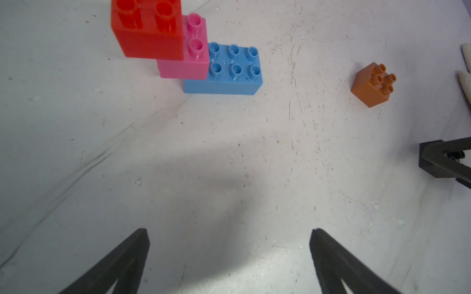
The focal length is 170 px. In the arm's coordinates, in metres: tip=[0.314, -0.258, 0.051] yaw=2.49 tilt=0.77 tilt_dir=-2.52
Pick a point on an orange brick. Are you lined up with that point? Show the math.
Orange brick: pixel (373, 85)
Where the gripper would land if lowered straight down: (220, 227)
Error right in the image ~ 0.162 m
Error up in the image ~ 0.127 m
Image right, in the arm's axes = (cos(yaw), sin(yaw)) = (cos(2.49), sin(2.49)) = (-0.795, 0.606)
Image up, in the arm's axes = (-sin(yaw), cos(yaw)) = (-0.606, -0.795)
Move = error right * image right + error up * image up = 0.162 * (-0.795, 0.606) + 0.127 * (-0.606, -0.795) = (-0.206, -0.003) m
New position = tip + move = (0.314, -0.258) + (-0.206, -0.003) = (0.108, -0.261) m
Distance to move = sqrt((-0.206)**2 + (-0.003)**2) = 0.206 m
Lined up (within 0.02 m)? 0.206 >= 0.02, so no
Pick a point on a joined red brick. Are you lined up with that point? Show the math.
Joined red brick: pixel (147, 30)
Where the gripper would land if lowered straight down: (220, 227)
Error right in the image ~ -0.049 m
Error up in the image ~ 0.094 m
Image right, in the arm's axes = (cos(yaw), sin(yaw)) = (cos(2.49), sin(2.49)) = (-0.795, 0.606)
Image up, in the arm's axes = (-sin(yaw), cos(yaw)) = (-0.606, -0.795)
Move = error right * image right + error up * image up = -0.049 * (-0.795, 0.606) + 0.094 * (-0.606, -0.795) = (-0.018, -0.104) m
New position = tip + move = (0.314, -0.258) + (-0.018, -0.104) = (0.296, -0.362) m
Distance to move = sqrt((-0.018)**2 + (-0.104)**2) = 0.106 m
Lined up (within 0.02 m)? 0.106 >= 0.02, so no
